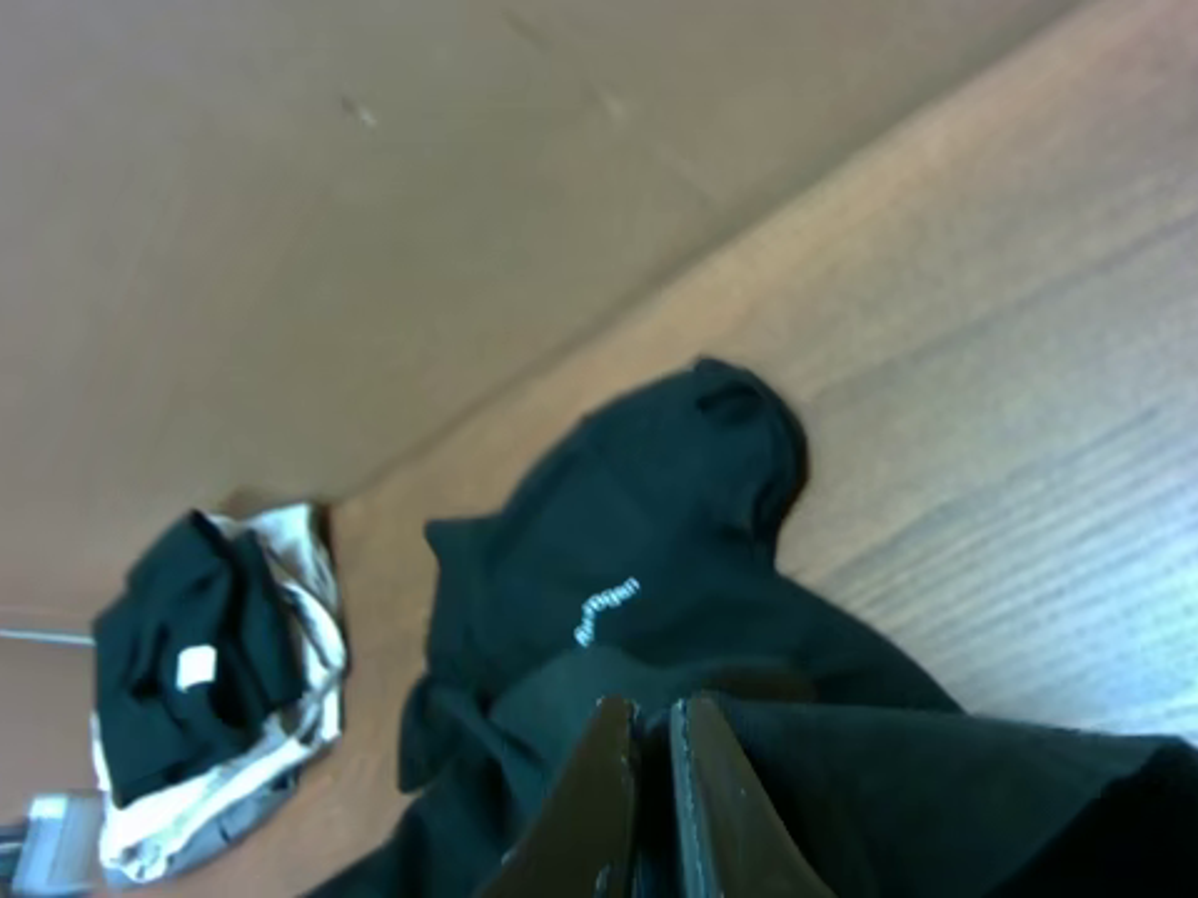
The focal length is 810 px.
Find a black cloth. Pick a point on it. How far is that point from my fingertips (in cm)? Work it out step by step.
Where the fingertips would meet: pixel (652, 743), depth ≈ 9.5 cm
Black cloth: pixel (198, 599), depth ≈ 66.1 cm
Ahead = object depth − fingertip depth = 66.1 − 9.5 = 56.6 cm
Right of the fingertips ≈ -37.4 cm
Down from the fingertips ≈ 9.2 cm
Distance = √(ahead² + right² + down²) = √(56.6² + (-37.4)² + 9.2²) = 68.5 cm
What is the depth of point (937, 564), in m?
0.419
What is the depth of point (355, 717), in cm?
66.5
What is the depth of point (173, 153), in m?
0.454
